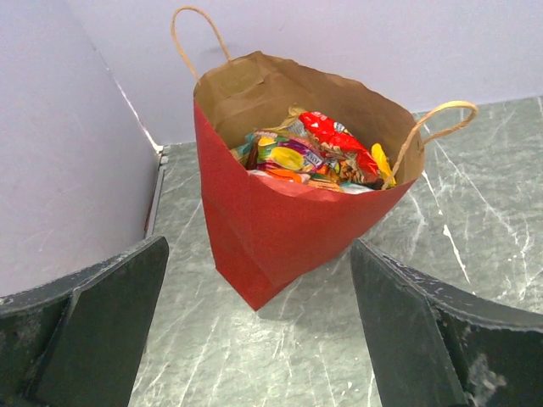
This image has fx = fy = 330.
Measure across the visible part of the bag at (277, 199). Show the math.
Actual size ≈ 32.9 cm
Endpoints: (243, 298), (322, 72)
Size in pixels = √((322 − 243)² + (298 − 72)²) = 239 px
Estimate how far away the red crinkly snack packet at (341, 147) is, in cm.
41.2
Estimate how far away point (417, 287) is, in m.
0.092
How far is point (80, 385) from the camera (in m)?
0.088
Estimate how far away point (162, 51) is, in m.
0.568
